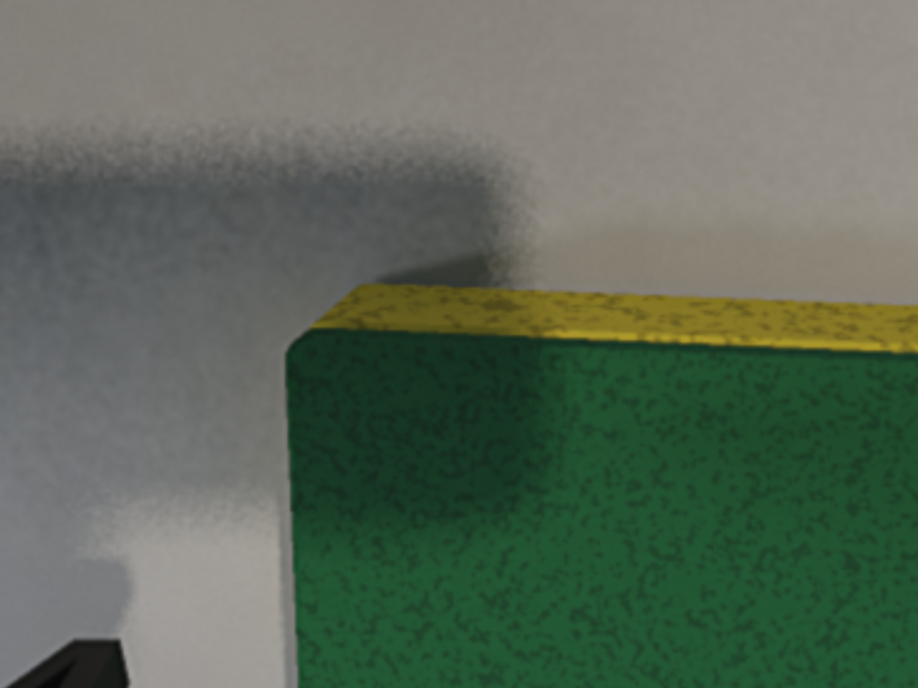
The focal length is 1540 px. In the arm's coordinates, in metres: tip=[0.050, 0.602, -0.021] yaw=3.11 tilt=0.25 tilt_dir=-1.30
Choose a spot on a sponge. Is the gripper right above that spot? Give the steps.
Sponge: at (684, 555)
Spot straight below the gripper: (691, 516)
Offset right in the image ≈ -0.001 m
Offset up in the image ≈ -0.005 m
Image right, in the arm's axes = (cos(yaw), sin(yaw)) = (cos(3.11), sin(3.11)) = (-1.000, 0.032)
Image up, in the arm's axes = (-sin(yaw), cos(yaw)) = (-0.032, -1.000)
Move = offset right × image right + offset up × image up = -0.001 × (-1.000, 0.032) + (-0.005) × (-0.032, -1.000) = (0.001, 0.005) m
Goal = tip + move = (0.050, 0.602) + (0.001, 0.005) = (0.051, 0.607) m
Length of the move = √(0.001² + 0.005²) = 0.005 m
Lined up (within 0.02 m)? 0.005 < 0.02, so yes
